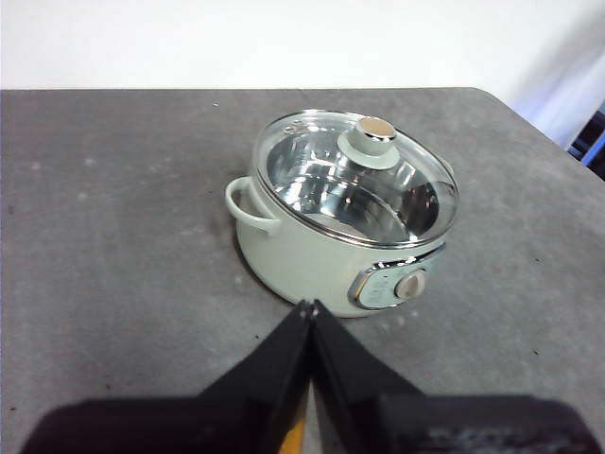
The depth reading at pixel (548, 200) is 31.4 inches.
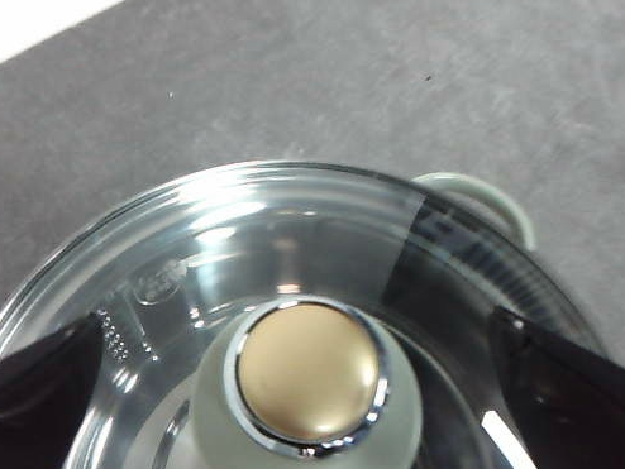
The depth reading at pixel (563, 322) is 9.2 inches.
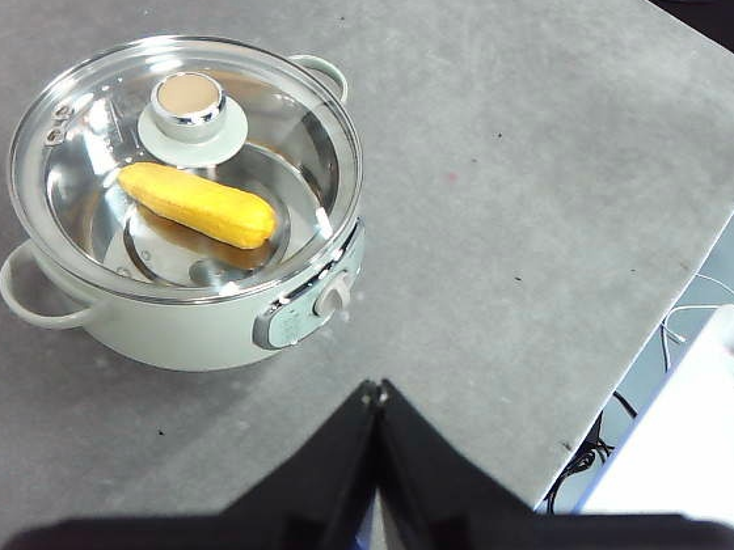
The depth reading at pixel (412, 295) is 21.7 inches.
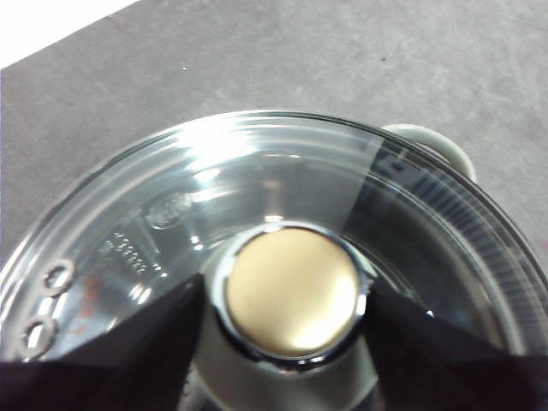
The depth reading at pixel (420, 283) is 8.5 inches.
